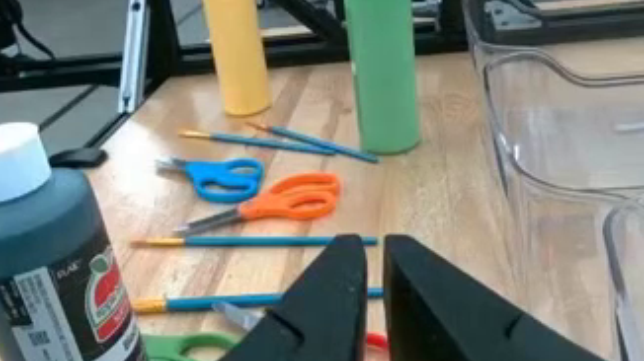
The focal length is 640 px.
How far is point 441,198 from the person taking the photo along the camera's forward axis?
44.5 centimetres

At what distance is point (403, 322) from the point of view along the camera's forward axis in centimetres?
8.9

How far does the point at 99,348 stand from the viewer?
0.226m

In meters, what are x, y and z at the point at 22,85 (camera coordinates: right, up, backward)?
(-0.390, 0.123, -0.814)

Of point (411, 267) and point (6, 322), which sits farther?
point (6, 322)

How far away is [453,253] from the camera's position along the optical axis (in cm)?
38.6

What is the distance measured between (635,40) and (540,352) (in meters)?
0.698

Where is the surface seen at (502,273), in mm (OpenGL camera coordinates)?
(101, -52, -365)

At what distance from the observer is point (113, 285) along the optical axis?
0.229 meters

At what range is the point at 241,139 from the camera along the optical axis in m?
0.577

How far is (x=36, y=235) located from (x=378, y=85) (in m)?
0.329

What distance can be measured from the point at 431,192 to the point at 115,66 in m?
0.503

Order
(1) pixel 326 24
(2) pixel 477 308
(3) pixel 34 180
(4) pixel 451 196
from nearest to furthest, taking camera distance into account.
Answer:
(2) pixel 477 308 < (3) pixel 34 180 < (4) pixel 451 196 < (1) pixel 326 24

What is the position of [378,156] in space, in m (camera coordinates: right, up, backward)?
(0.045, 0.019, -0.513)

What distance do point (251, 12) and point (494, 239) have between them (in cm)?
32.6

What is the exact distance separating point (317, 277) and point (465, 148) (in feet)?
1.423

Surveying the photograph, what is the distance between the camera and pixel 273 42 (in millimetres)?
781

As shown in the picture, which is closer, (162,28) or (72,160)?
(72,160)

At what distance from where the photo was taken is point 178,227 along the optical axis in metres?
0.455

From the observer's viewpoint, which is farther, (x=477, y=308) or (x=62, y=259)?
(x=62, y=259)

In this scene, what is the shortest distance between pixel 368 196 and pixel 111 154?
0.265 metres

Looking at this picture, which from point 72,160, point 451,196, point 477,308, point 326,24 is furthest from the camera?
point 326,24

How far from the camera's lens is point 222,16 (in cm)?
58.1
